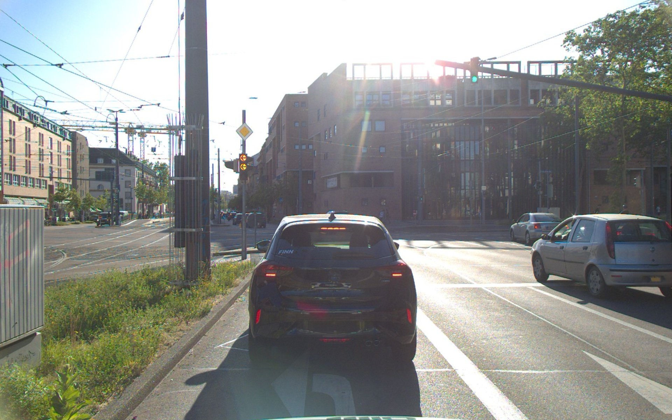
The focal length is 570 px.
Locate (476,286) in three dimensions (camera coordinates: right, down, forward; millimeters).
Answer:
(2790, 1562, 11639)

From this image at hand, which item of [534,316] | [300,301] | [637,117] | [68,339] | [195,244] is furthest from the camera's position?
[637,117]

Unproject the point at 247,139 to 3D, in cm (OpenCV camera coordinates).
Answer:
(-301, -205, 1815)

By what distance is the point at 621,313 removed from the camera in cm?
853

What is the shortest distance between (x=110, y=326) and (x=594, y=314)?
6.87 meters

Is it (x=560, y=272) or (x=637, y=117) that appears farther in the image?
(x=637, y=117)

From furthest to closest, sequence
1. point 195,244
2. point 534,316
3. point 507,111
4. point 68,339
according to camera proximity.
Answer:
1. point 507,111
2. point 195,244
3. point 534,316
4. point 68,339

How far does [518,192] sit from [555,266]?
62.0 meters

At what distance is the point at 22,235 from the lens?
470 cm

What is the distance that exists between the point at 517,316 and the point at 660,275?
9.69ft

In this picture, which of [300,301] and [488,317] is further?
[488,317]

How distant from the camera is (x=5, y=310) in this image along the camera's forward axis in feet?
14.5

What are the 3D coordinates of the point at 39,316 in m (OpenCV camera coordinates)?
(-2.65, 0.92, 4.97)

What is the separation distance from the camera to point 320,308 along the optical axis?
16.9 ft

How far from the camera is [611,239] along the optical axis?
9.88 m

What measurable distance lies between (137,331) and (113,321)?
2.21 feet

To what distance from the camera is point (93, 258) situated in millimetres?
20784

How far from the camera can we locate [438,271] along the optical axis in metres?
14.2

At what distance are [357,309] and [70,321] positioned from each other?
3528 mm

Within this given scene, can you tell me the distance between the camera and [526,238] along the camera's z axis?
1071 inches

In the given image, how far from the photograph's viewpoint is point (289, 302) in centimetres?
526

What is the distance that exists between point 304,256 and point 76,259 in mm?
17765
